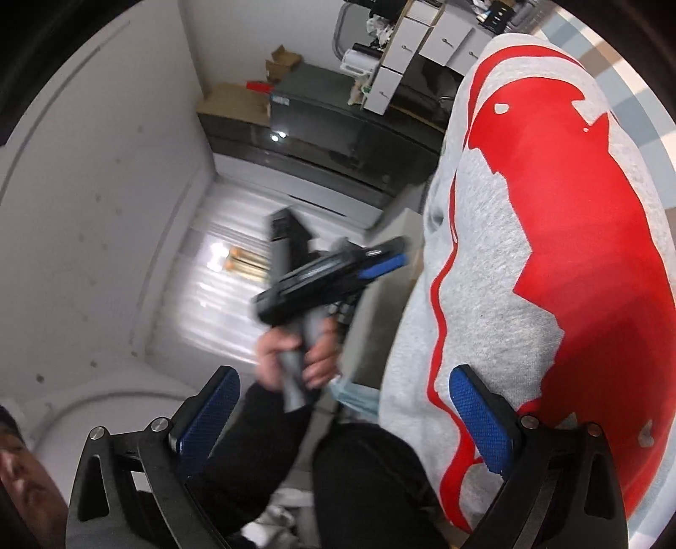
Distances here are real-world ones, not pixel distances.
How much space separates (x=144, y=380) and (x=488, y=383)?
348.4 cm

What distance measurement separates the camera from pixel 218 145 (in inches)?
90.75

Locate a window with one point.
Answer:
(224,270)

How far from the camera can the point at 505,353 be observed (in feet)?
0.294

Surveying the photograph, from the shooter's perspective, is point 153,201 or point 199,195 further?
point 199,195

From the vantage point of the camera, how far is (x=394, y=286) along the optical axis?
0.433 m

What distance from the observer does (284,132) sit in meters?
1.808

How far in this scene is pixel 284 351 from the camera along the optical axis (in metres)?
0.207

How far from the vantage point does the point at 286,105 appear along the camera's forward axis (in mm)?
1496

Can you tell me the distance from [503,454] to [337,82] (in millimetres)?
2147

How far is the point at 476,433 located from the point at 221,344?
3.408 metres

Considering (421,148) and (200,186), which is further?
(200,186)

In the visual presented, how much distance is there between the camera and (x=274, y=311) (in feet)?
0.676

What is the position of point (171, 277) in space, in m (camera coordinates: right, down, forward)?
(-2.285, -0.203, 2.843)

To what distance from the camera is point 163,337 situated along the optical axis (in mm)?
2777

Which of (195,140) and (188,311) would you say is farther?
(188,311)

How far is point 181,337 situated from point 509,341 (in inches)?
141.07

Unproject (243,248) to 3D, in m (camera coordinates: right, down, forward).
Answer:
(-1.330, -0.578, 3.124)
